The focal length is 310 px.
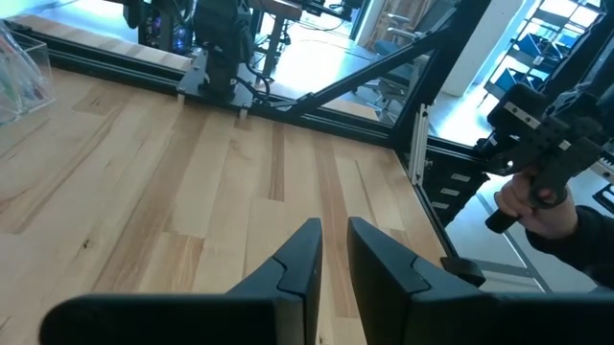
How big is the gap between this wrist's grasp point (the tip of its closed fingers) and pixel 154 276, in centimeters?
23.9

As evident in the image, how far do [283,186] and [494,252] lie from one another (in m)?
1.907

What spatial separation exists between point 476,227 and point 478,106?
2.351m

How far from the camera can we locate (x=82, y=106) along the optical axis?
0.438 meters

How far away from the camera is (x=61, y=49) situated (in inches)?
20.28

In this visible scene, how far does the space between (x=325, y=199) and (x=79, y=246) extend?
28.5cm

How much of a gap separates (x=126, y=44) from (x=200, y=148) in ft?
1.131

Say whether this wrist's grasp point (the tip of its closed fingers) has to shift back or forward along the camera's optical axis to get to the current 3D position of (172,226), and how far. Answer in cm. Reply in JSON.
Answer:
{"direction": "forward", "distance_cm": 21.8}

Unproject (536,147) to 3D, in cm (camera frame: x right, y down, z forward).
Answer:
(26.0, -3.2, 35.2)

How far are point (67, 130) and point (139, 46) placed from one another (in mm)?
311

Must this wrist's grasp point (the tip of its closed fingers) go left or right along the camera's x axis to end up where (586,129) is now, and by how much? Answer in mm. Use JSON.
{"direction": "right", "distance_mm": 296}

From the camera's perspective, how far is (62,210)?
0.997 ft

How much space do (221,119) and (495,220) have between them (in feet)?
1.443

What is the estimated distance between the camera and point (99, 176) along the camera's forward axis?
35.0 cm

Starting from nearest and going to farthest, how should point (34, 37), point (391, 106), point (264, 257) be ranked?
point (264, 257)
point (34, 37)
point (391, 106)

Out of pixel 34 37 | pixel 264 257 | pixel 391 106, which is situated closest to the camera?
pixel 264 257

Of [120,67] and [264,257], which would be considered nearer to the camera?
[264,257]

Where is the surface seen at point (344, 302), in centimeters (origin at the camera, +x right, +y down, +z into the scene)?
(3.7, 13.1, 32.0)

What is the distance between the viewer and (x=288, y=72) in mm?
2800

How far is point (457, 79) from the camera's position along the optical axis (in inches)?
154.28

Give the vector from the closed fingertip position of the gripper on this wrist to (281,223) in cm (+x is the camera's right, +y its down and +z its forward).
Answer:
(-4.4, 4.0, 27.0)

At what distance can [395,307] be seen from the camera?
6.4 centimetres

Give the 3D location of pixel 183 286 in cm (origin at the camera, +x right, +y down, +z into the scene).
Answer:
(-11.5, 10.1, 28.3)

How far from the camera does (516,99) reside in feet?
1.252

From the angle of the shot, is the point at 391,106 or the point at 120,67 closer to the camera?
the point at 120,67

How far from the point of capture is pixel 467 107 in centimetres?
378.8

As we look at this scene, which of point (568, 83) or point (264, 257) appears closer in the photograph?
point (264, 257)
